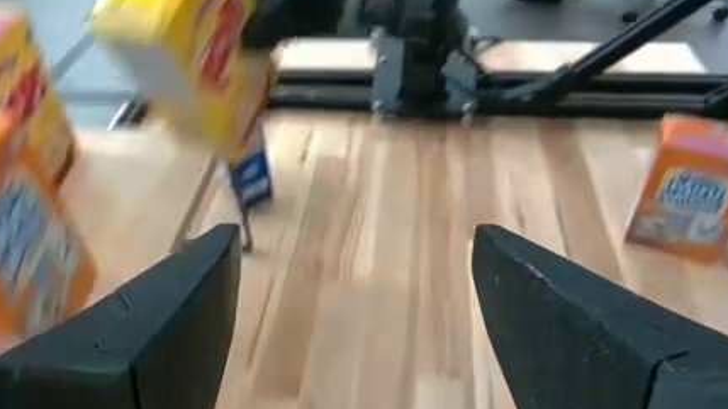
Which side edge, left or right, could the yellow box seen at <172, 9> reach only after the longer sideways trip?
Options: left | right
right

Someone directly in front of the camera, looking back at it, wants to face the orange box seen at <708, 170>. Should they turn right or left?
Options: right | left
left

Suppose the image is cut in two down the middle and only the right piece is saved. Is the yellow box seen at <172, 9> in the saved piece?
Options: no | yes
no

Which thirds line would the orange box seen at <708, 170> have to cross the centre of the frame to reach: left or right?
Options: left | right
left

